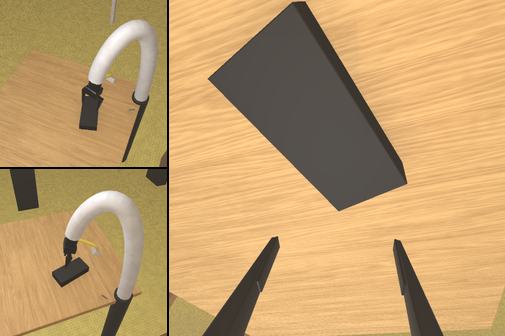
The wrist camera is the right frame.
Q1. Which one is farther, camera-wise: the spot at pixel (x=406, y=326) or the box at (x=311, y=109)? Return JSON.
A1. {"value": "spot at pixel (x=406, y=326)"}

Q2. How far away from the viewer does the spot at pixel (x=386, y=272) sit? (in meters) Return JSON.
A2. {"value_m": 0.407}

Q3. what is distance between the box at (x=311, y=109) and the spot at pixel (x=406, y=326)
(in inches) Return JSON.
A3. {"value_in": 26.6}

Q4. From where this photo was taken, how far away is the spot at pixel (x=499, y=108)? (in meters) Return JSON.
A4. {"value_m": 0.195}

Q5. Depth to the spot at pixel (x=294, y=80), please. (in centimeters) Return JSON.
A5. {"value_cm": 16.2}

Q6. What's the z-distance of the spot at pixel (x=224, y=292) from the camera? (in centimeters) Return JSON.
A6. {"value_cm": 51.8}

